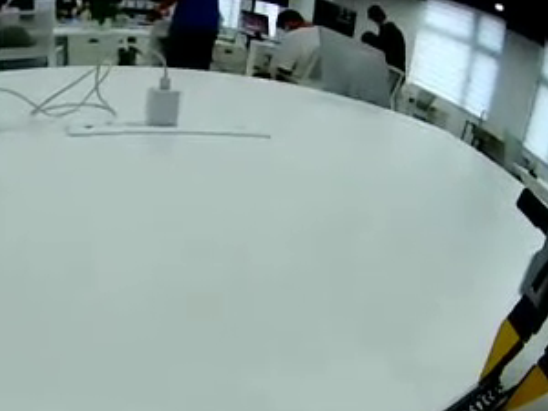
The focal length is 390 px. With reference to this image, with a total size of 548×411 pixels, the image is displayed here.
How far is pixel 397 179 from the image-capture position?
24.62 inches

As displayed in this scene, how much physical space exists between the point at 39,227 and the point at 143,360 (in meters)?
0.146

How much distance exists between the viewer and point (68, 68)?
881 millimetres

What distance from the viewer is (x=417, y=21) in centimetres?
526.7

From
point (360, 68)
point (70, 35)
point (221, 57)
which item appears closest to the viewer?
point (360, 68)

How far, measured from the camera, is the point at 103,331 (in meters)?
0.185

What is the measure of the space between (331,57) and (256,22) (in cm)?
316.4

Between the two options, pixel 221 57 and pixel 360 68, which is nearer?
pixel 360 68

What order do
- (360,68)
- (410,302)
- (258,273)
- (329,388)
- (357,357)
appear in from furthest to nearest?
1. (360,68)
2. (410,302)
3. (258,273)
4. (357,357)
5. (329,388)

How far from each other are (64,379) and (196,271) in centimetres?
12.2

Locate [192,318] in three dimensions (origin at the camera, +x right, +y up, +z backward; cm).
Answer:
(-4.6, -6.6, -21.6)

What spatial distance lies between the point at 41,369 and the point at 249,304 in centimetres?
13.5

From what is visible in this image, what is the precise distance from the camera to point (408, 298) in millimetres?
314

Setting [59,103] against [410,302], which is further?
[59,103]

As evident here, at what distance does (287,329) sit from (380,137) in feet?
2.502

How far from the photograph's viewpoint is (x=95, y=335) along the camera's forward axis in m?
0.181

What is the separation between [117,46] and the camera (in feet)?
9.531

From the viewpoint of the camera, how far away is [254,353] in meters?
0.208

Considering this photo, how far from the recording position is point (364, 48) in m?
1.678

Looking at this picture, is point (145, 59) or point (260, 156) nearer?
point (260, 156)

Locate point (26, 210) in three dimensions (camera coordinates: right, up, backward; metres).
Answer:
(-0.194, 0.002, -0.265)

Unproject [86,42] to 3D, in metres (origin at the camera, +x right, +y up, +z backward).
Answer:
(-1.396, 1.420, -2.772)

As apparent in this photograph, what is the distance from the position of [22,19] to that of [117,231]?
116.88 inches
